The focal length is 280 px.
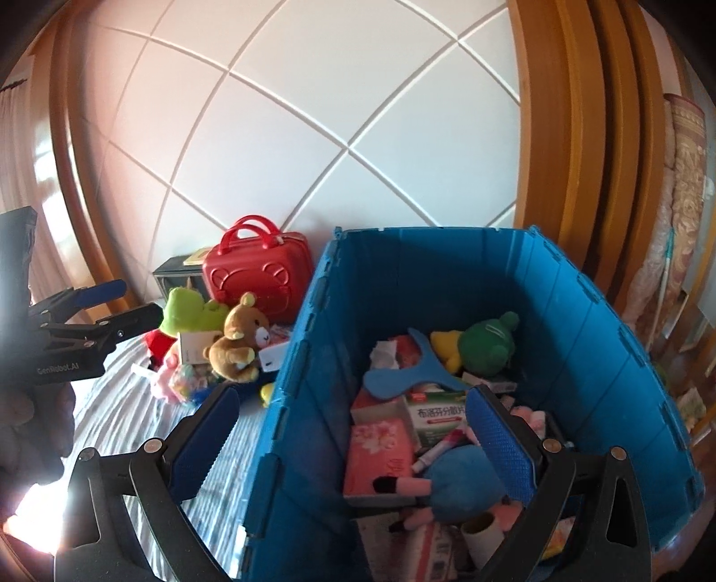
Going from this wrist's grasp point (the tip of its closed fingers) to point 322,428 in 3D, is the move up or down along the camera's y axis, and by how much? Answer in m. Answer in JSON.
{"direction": "down", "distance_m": 0.091}

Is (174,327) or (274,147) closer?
(174,327)

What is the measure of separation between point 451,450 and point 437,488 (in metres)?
0.055

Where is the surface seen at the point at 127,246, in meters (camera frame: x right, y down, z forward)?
(-0.960, -0.255, 0.862)

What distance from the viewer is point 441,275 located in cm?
53.1

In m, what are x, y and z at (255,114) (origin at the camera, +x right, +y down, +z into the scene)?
(-0.258, -0.507, 0.567)

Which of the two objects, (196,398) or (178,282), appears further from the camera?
(178,282)

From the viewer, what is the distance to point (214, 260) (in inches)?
25.68

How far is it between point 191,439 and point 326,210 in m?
0.721

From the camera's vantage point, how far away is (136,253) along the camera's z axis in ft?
2.886

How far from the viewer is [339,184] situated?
2.211 ft

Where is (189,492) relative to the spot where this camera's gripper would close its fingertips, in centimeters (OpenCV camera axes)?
(-5.2, 2.2, -6.9)

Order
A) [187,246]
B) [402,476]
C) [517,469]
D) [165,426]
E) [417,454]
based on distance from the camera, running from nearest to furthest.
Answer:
1. [517,469]
2. [402,476]
3. [417,454]
4. [165,426]
5. [187,246]

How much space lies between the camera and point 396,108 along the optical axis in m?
0.534

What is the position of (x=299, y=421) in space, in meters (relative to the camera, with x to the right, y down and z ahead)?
(-0.045, 0.096, 0.216)

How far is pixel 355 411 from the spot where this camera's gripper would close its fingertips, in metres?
0.287

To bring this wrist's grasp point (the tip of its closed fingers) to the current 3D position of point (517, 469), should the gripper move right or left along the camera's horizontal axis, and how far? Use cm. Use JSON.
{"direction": "right", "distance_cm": 4.9}

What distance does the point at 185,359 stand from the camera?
55.3cm

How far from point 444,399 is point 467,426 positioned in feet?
0.187

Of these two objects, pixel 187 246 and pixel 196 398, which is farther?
pixel 187 246

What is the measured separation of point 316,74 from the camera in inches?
19.52

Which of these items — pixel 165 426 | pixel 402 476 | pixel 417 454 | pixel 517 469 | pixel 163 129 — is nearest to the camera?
pixel 517 469

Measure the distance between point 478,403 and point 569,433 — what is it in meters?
0.359

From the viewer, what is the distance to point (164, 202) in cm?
73.8

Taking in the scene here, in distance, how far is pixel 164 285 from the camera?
2.604 feet

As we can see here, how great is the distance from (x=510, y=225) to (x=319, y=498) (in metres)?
0.775

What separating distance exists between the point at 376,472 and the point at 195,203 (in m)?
0.877
